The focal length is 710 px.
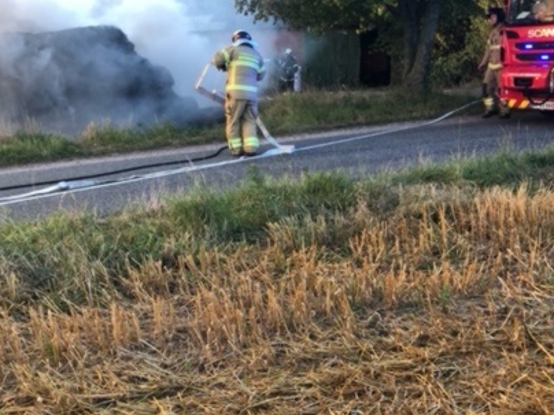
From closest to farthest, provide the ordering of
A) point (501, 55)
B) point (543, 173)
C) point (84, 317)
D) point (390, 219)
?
point (84, 317) → point (390, 219) → point (543, 173) → point (501, 55)

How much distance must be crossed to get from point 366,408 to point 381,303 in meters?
0.94

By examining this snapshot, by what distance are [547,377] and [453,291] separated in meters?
0.88

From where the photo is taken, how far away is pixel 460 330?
2987 mm

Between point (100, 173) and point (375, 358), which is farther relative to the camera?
point (100, 173)

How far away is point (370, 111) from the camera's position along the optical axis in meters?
13.6

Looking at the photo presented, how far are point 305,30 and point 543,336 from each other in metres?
17.5

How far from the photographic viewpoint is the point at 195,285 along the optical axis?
12.3 ft

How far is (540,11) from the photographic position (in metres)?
10.8

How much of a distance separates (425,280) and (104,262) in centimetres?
177

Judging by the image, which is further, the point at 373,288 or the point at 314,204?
the point at 314,204

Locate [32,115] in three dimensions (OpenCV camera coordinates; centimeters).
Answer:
(-513, -193, 1483)

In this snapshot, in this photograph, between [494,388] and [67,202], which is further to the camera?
[67,202]

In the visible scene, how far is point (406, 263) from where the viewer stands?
3.86 m

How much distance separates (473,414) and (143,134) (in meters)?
10.0

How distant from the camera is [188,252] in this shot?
4.10 meters

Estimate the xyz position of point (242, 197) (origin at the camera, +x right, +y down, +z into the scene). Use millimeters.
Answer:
(-251, -68, 5097)

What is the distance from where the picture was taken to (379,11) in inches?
677

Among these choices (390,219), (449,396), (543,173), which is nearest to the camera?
(449,396)

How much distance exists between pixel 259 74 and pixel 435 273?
20.0ft

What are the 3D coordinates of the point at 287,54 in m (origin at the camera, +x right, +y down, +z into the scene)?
(0.28, -4.28, 20.01)

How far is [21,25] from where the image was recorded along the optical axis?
17353 millimetres

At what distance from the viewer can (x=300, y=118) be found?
42.0ft
